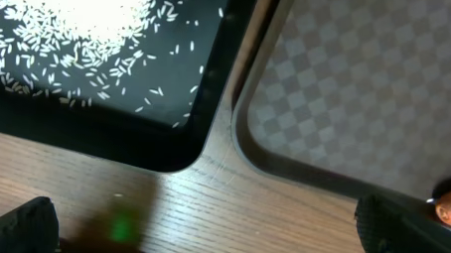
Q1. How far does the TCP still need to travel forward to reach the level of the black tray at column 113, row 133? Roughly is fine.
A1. Approx. 13cm.

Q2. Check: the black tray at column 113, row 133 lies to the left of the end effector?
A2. Yes.

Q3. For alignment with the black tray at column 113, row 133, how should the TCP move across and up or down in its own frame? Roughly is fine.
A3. 7cm left / 5cm down.

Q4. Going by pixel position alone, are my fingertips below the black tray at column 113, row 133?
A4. Yes.

